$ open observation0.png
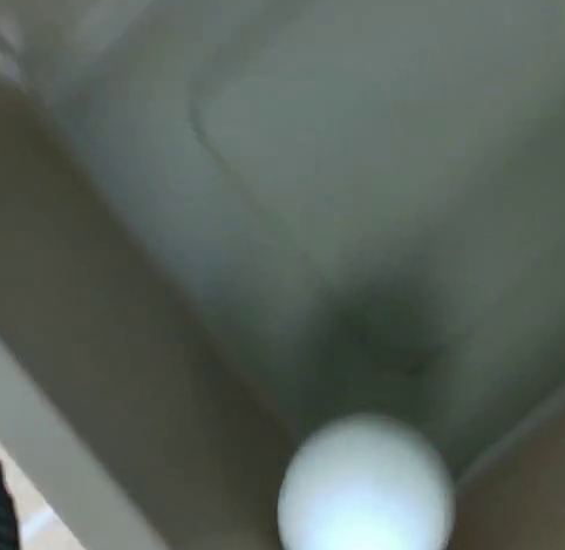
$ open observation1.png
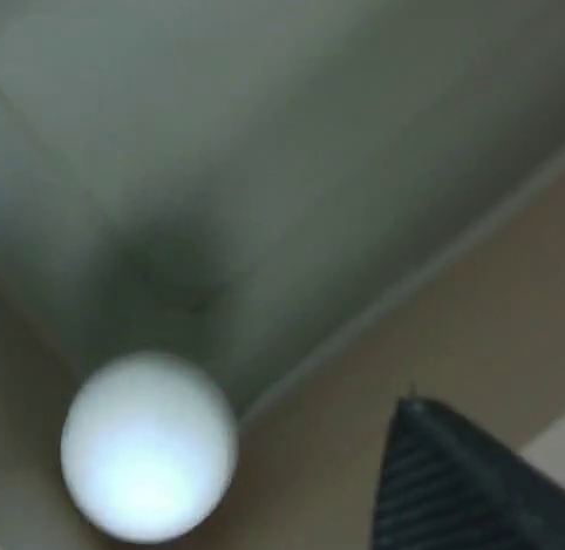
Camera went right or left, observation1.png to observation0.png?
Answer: left
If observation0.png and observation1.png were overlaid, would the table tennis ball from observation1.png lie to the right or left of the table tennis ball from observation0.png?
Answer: left
